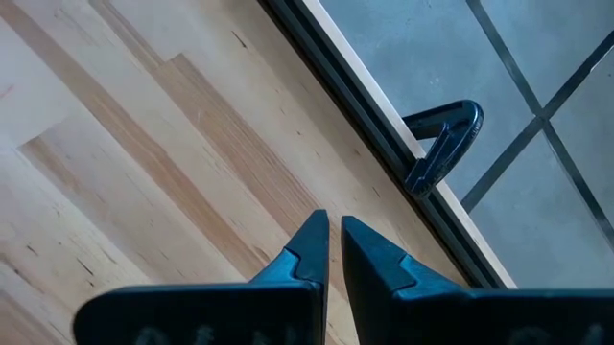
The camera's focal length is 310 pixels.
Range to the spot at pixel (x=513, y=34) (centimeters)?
I'd estimate 153.4cm.

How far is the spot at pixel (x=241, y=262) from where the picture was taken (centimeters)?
Roughly 22.6cm from the viewpoint.

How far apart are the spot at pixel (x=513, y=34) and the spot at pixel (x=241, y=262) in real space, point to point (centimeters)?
Just about 183.9cm.

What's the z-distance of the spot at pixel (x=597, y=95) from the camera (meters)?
About 1.750m.

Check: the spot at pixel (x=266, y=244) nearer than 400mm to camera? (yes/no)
Yes.

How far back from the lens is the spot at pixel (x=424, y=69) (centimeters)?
Roughly 133.7cm.

